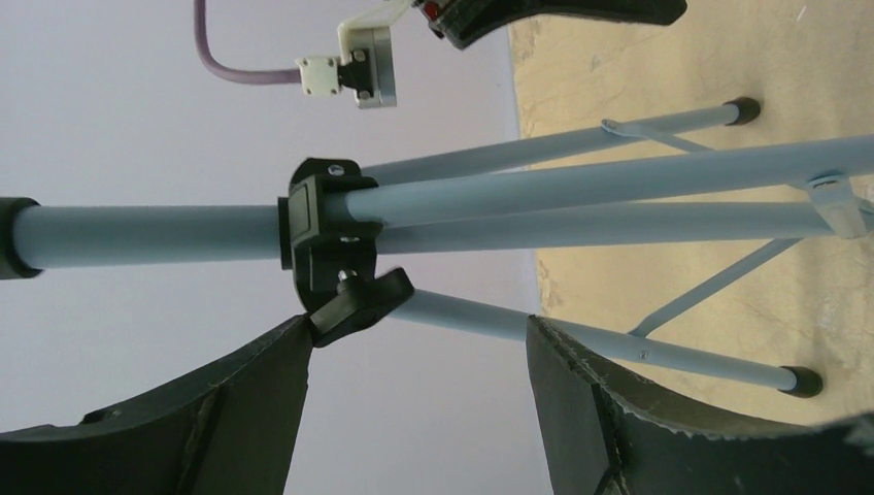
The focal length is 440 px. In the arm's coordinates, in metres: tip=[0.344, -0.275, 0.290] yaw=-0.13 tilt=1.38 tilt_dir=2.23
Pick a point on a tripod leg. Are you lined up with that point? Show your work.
Tripod leg: at (447, 200)
Where the gripper would land if lowered vertically: (420, 324)
Offset right in the image ≈ 0.013 m
Offset up in the image ≈ 0.040 m
Image right, in the arm's axes = (cos(yaw), sin(yaw)) = (cos(-0.13), sin(-0.13)) = (0.992, -0.130)
Image up, in the arm's axes = (-sin(yaw), cos(yaw)) = (0.130, 0.992)
Move = offset right · image right + offset up · image up = 0.013 · (0.992, -0.130) + 0.040 · (0.130, 0.992) = (0.018, 0.038) m
New position = tip + move = (0.344, -0.275) + (0.018, 0.038) = (0.362, -0.237) m
Length of the move = √(0.018² + 0.038²) = 0.042 m
Lined up (within 0.02 m)? 0.042 ≥ 0.02, so no
